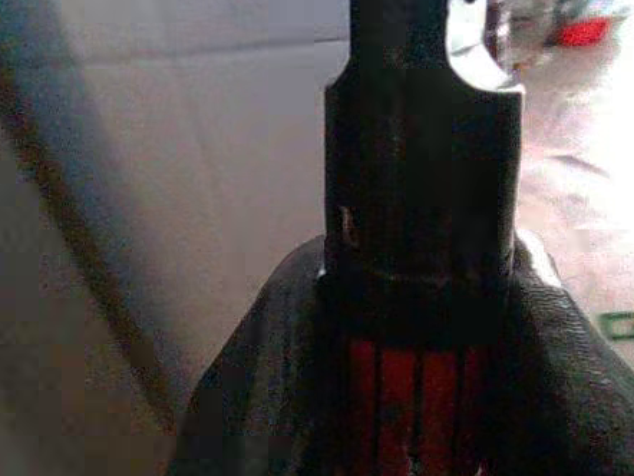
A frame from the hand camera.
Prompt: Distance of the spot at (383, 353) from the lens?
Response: 7.0 centimetres.

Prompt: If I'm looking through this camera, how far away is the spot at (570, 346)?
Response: 6.2 centimetres.

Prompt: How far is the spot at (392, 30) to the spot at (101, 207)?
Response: 55.4 centimetres.

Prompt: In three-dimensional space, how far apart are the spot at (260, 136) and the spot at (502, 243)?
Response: 40.1 centimetres.

